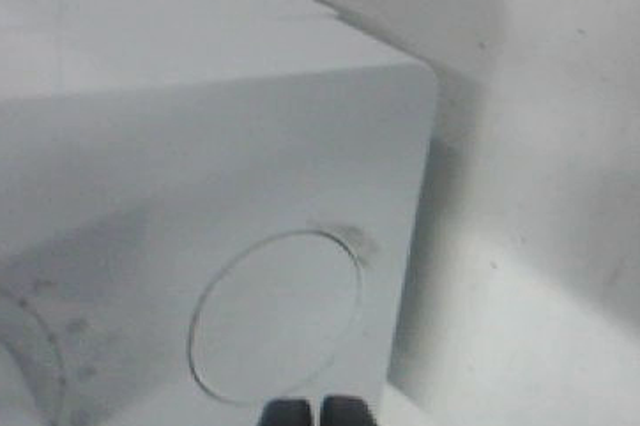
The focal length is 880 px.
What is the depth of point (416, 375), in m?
0.199
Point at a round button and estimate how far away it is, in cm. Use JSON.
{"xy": [274, 315], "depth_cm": 15.5}
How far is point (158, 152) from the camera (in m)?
0.128
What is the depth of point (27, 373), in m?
0.131
